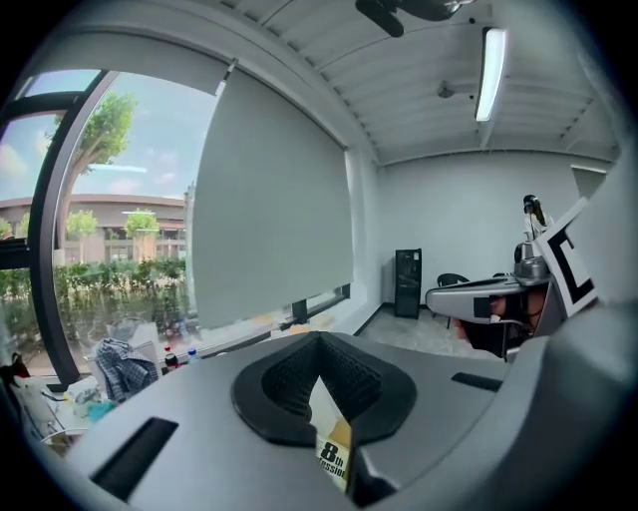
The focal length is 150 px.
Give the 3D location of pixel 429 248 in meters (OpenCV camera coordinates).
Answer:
(1.833, -0.144, 2.142)

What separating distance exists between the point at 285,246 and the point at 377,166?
2.60 metres

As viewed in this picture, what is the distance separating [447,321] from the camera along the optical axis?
1.67m

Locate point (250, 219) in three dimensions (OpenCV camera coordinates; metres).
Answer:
(-0.409, -0.231, 0.865)

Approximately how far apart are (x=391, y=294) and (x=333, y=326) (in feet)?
5.70

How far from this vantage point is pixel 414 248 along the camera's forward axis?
7.510ft

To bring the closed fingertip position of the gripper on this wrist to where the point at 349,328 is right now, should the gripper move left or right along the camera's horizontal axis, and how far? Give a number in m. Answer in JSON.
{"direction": "right", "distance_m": 0.330}

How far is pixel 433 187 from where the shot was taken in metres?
2.04

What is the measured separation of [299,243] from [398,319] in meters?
1.90

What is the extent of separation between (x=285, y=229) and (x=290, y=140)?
0.81 meters

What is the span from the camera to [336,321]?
1341 mm

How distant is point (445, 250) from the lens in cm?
199.1

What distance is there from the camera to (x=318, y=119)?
1377 mm

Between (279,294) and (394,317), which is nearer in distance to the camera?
(279,294)

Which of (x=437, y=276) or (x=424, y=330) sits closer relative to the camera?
(x=424, y=330)

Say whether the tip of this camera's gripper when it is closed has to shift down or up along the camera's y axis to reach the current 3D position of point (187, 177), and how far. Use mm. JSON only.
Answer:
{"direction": "up", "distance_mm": 489}

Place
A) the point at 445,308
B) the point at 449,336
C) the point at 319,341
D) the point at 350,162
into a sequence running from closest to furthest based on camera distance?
1. the point at 319,341
2. the point at 445,308
3. the point at 449,336
4. the point at 350,162

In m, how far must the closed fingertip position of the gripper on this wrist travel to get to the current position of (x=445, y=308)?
0.13

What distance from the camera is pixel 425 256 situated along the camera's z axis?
2.19 meters

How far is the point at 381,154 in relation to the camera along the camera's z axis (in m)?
2.39

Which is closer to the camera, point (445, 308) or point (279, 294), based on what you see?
point (445, 308)

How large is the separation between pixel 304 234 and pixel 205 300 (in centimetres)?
85.2

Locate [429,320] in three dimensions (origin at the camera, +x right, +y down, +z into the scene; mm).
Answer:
(1645, 946, 1822)

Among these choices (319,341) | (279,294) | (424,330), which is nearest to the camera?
(319,341)

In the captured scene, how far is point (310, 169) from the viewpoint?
1307 mm

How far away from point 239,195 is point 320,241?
0.80m

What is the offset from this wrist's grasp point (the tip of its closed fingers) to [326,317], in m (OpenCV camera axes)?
(0.076, 0.515, 1.228)
